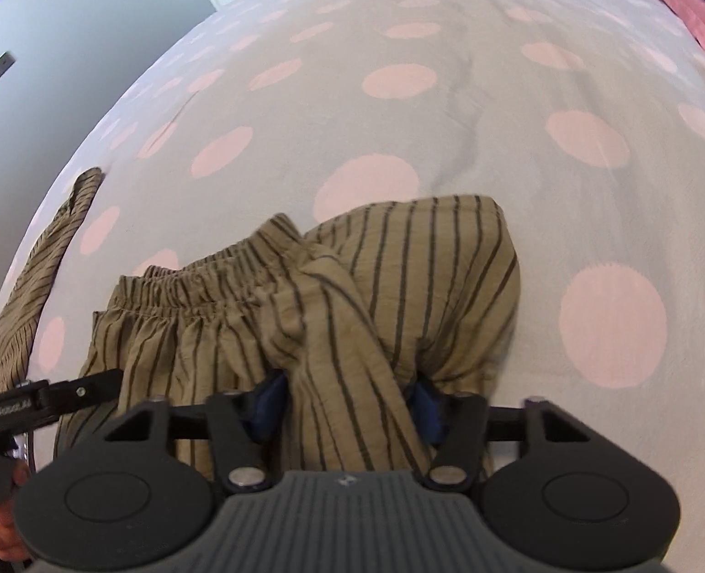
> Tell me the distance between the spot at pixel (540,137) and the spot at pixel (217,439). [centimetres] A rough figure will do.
around 25 centimetres
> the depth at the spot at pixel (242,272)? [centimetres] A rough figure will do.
around 15 centimetres
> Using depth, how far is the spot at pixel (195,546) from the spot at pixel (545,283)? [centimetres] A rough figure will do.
around 17 centimetres
